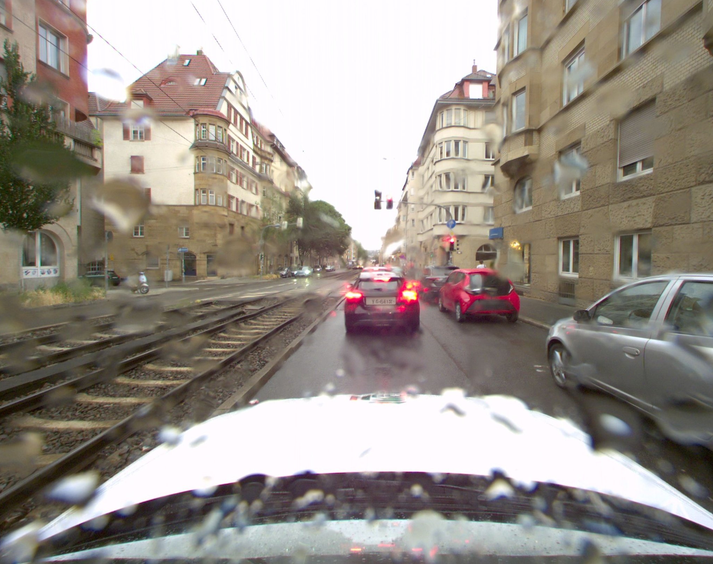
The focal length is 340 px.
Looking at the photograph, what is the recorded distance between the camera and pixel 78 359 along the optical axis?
18.5 ft

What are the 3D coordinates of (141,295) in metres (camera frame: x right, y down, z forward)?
(-10.56, 0.63, 17.32)

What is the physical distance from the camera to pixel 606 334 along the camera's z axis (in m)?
3.27

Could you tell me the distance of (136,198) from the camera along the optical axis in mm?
35813

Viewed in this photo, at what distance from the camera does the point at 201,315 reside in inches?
424

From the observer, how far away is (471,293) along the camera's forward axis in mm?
8894

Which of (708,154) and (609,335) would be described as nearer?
(609,335)

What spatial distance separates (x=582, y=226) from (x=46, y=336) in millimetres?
14532

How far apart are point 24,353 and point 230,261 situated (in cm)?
3443

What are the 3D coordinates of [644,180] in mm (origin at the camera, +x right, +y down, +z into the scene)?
(7236, -2511, 8023)

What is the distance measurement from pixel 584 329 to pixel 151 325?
407 inches

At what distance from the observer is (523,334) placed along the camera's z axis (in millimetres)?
7445

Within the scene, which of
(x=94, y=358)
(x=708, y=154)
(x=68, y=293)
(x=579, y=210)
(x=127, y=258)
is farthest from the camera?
(x=127, y=258)

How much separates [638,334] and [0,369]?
7.93m

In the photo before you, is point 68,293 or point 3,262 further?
point 3,262

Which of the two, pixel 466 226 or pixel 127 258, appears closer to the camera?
pixel 466 226

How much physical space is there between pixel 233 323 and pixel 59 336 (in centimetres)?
358

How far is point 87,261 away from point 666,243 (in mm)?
46827

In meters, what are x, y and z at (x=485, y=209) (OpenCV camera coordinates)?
(13.17, -7.25, 33.54)

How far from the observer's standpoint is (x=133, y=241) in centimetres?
3560

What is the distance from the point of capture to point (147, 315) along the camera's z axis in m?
10.7

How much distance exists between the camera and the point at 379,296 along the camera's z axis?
303 inches

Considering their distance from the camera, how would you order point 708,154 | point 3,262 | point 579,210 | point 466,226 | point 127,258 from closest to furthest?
point 708,154
point 579,210
point 3,262
point 466,226
point 127,258
